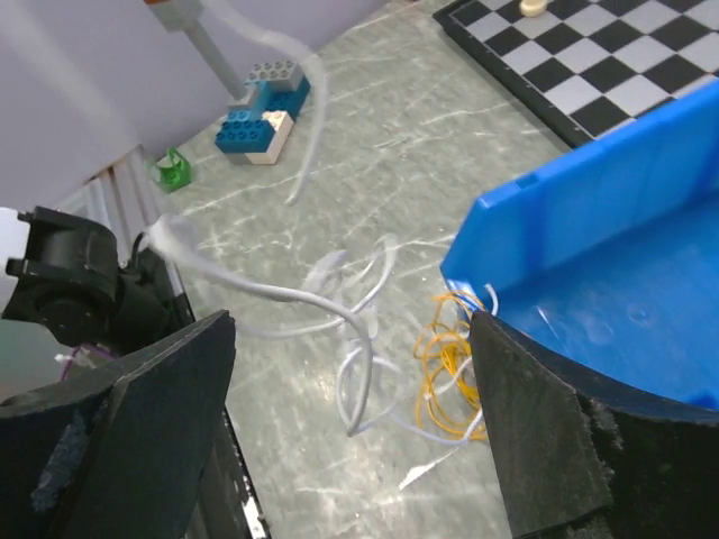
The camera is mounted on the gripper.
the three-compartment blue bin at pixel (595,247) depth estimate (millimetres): 340
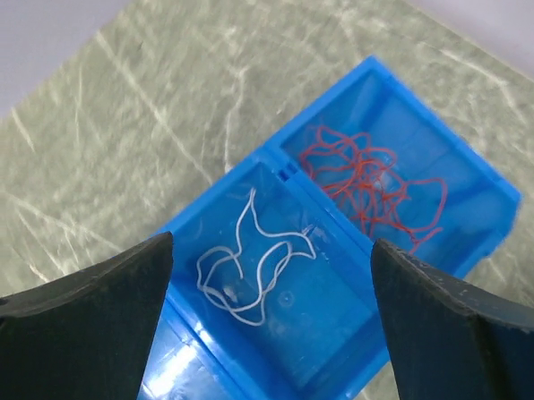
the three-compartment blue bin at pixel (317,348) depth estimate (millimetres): 393
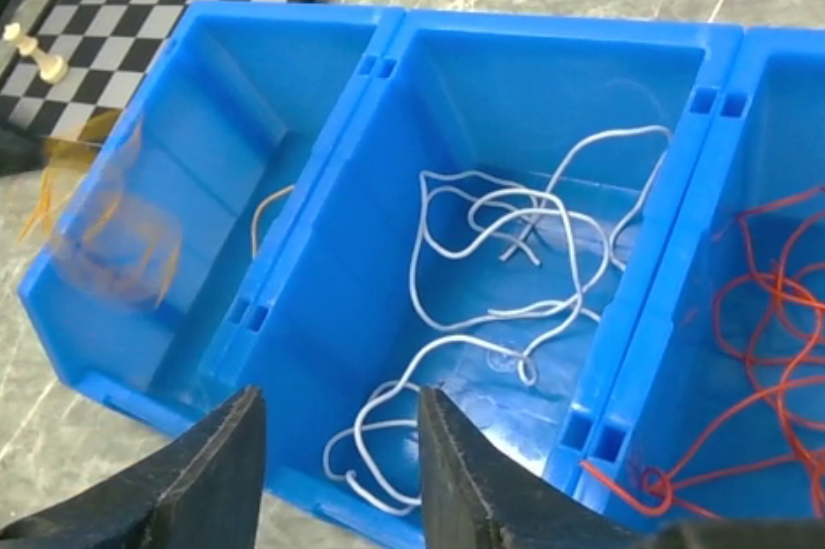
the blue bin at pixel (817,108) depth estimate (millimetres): 261
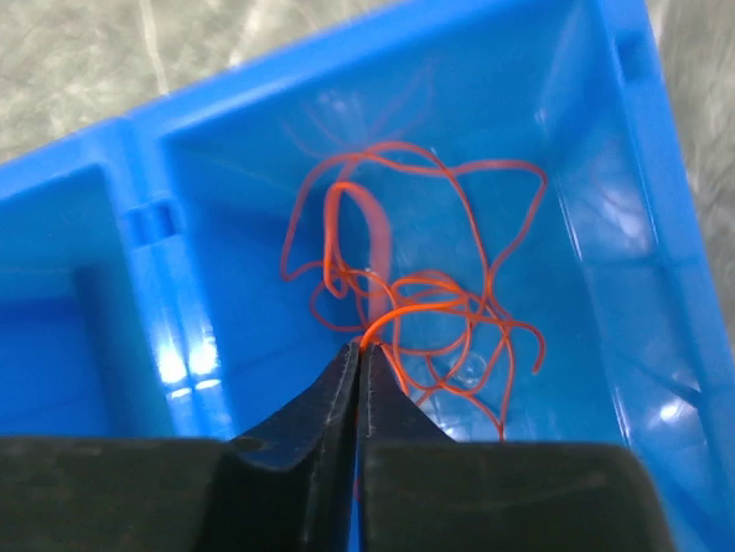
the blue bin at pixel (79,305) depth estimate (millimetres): 288
